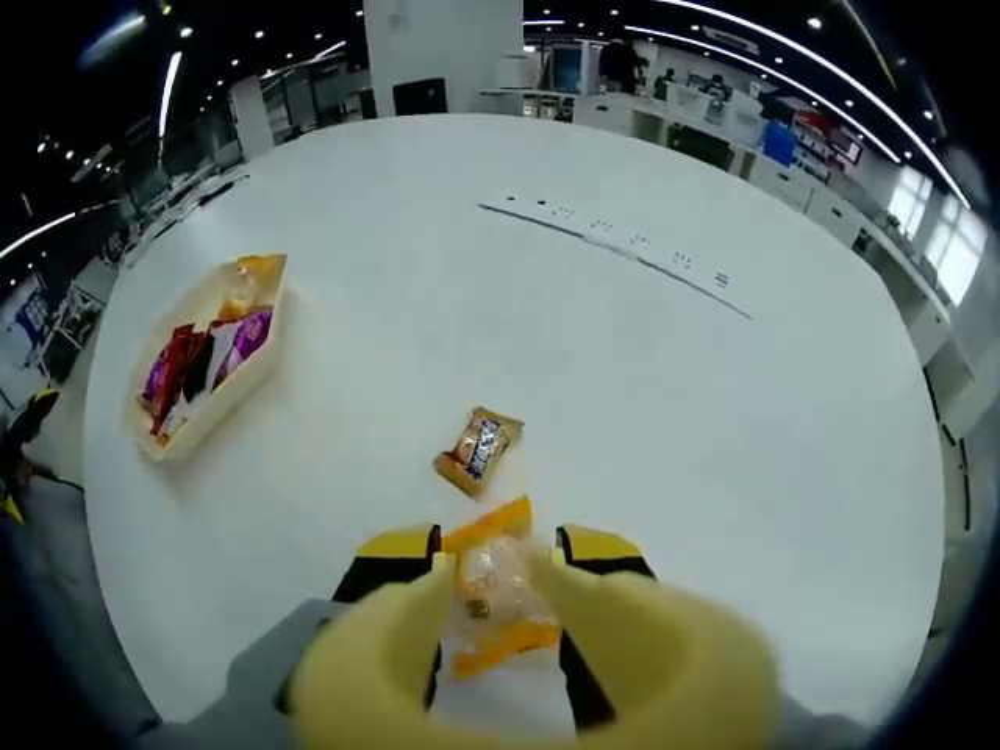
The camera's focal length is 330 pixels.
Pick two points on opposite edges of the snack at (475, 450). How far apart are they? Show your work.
Actual size ≈ 4.1 cm
Edges: (453, 482), (502, 415)
Size in pixels = √((502 − 453)² + (482 − 415)²) = 83 px
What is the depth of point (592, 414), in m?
0.168
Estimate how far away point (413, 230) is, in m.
0.288
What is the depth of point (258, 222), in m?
0.369
